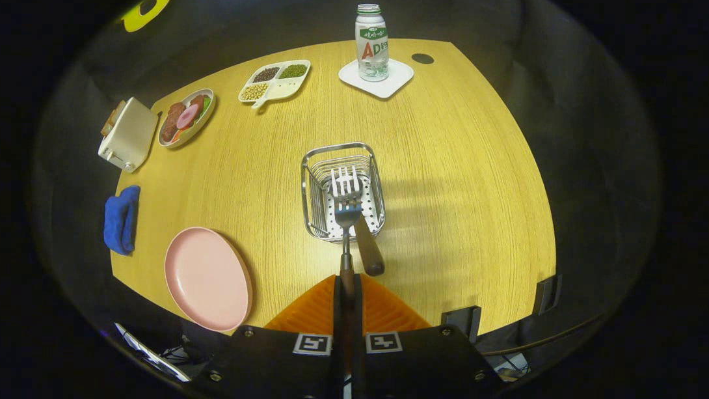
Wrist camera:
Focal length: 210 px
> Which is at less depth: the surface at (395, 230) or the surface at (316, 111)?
the surface at (395, 230)
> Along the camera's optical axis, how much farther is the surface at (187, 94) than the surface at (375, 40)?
21.3 cm behind.
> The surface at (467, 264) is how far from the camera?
Somewhere near 24.0 cm.
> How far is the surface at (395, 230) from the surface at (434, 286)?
Looks like 9.9 cm.
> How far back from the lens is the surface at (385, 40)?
Close to 25.7 cm.
